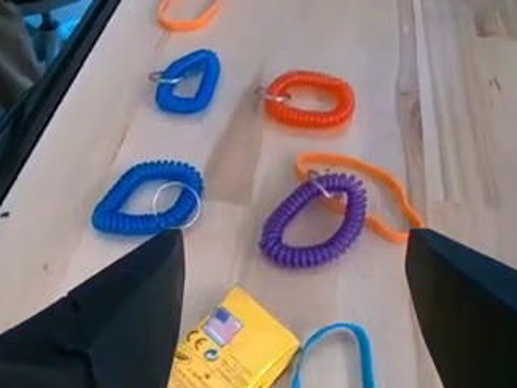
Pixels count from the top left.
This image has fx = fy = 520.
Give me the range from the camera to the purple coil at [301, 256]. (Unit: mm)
246 millimetres
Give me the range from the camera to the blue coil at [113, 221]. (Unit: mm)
260 millimetres
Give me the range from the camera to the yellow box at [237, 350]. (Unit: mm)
212 millimetres
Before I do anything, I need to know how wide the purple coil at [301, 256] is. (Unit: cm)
4.0 centimetres
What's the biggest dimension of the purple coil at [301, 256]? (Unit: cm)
6.0 centimetres
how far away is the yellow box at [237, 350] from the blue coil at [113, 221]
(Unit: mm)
93 millimetres
